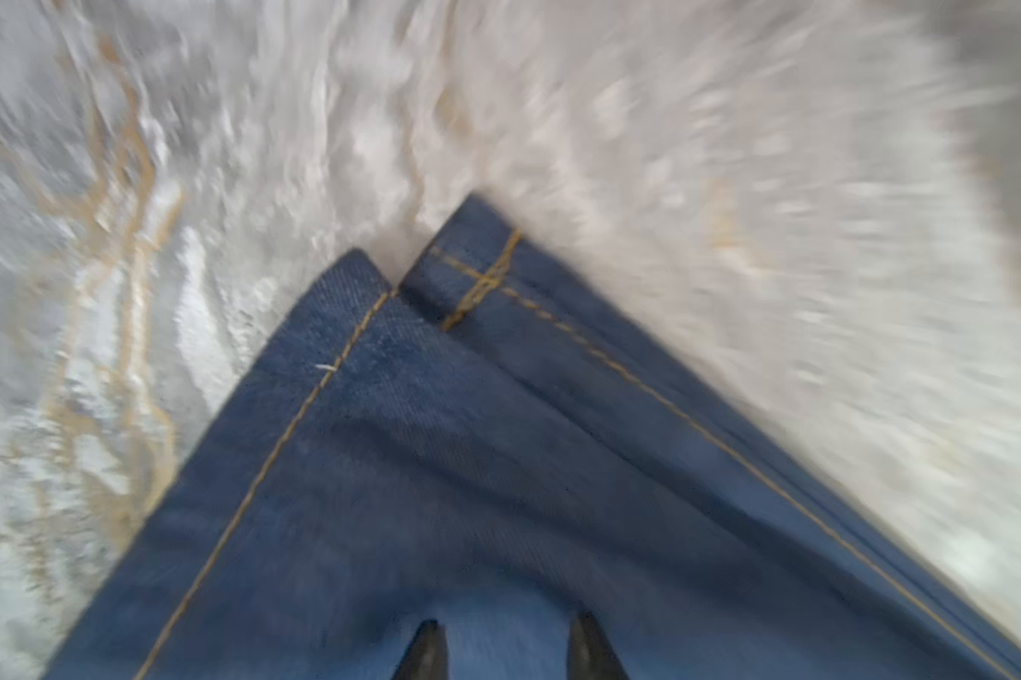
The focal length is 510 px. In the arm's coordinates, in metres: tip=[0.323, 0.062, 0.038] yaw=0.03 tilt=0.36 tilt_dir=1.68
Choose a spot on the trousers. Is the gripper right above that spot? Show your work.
Trousers: pixel (502, 475)
Spot straight below the gripper: (503, 583)
Gap right in the picture: about 0.000 m
Gap up in the picture: about 0.023 m
Picture right, in the arm's axes = (cos(yaw), sin(yaw)) = (cos(0.03), sin(0.03)) = (1.000, 0.030)
Picture up, in the arm's axes = (-sin(yaw), cos(yaw)) = (-0.030, 1.000)
Move = gap right * picture right + gap up * picture up = 0.000 * (1.000, 0.030) + 0.023 * (-0.030, 1.000) = (-0.001, 0.023) m
New position = tip + move = (0.323, 0.062) + (-0.001, 0.023) = (0.322, 0.085) m
Length of the move = sqrt((-0.001)^2 + 0.023^2) = 0.023 m
Lined up (within 0.02 m)? 0.023 >= 0.02, so no
